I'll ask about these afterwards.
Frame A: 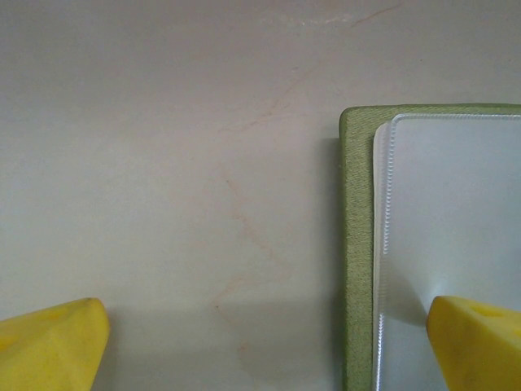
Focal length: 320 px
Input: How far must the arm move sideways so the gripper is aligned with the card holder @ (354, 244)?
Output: Maybe 2.7 cm right.
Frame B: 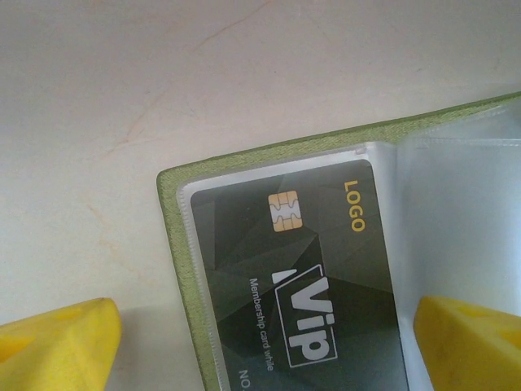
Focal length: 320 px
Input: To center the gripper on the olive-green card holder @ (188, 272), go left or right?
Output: Hmm, left.
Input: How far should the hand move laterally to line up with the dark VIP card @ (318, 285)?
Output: Looks like 1.6 cm right.
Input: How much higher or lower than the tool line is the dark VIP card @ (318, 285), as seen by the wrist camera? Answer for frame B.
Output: Shift 0.3 cm up to line up.
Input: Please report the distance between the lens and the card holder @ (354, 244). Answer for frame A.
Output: Maybe 9.8 cm.
